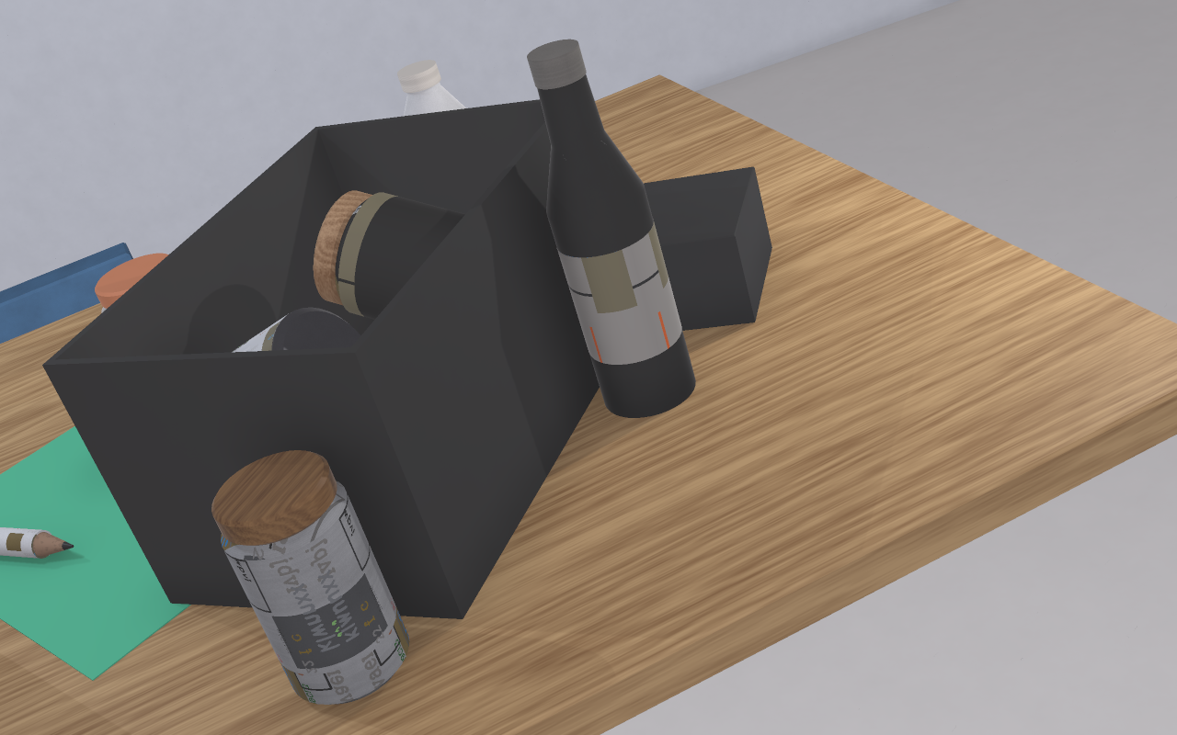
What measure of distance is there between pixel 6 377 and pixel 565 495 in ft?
1.977

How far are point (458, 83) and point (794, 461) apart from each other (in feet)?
9.536

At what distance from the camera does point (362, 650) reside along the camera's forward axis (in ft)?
2.291

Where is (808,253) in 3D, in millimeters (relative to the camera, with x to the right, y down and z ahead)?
(157, -81, 997)

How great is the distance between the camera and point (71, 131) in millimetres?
3386

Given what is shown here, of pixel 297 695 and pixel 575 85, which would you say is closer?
pixel 297 695

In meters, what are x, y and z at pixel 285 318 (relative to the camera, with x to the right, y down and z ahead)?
(-0.166, -0.027, 0.770)

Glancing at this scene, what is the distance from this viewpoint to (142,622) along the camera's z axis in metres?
0.823

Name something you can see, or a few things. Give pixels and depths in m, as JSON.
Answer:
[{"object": "bottle", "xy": [609, 247], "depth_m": 0.811}]

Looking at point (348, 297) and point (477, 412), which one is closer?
point (477, 412)

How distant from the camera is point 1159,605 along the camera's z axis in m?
1.750

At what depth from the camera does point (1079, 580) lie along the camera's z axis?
1.825 metres

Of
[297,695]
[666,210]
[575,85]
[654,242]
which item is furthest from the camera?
[666,210]

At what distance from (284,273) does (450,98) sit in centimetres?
20.3

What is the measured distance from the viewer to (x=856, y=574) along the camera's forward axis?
714mm

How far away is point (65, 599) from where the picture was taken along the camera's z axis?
2.839 ft

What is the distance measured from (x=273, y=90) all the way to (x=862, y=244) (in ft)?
8.920

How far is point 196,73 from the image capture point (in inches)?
133.65
